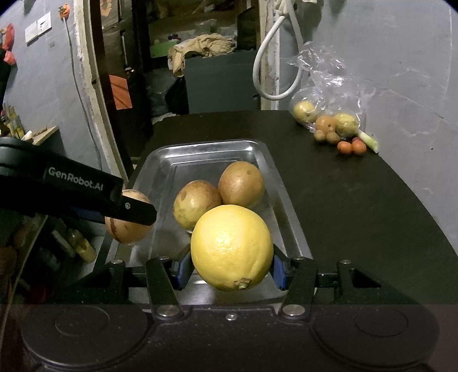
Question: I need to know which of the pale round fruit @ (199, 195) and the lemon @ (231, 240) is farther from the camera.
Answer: the pale round fruit

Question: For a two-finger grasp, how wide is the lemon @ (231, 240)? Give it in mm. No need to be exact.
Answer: 47 mm

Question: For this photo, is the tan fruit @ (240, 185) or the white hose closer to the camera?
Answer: the tan fruit

